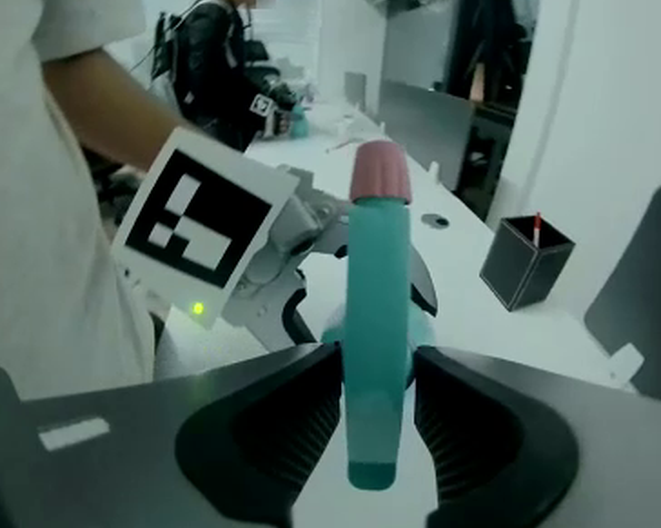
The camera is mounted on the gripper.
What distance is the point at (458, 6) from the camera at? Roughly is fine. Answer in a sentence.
From the lens, the point at (458, 6) is about 32 in away.
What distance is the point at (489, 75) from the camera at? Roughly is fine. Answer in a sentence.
From the lens, the point at (489, 75) is about 39 in away.
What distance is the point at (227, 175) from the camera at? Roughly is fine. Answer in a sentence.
From the lens, the point at (227, 175) is about 5 in away.
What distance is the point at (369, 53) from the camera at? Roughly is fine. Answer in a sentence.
From the lens, the point at (369, 53) is about 76 in away.
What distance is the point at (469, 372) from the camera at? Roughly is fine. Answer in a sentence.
From the lens, the point at (469, 372) is about 3 in away.
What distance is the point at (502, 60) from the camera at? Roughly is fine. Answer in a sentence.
From the lens, the point at (502, 60) is about 37 in away.
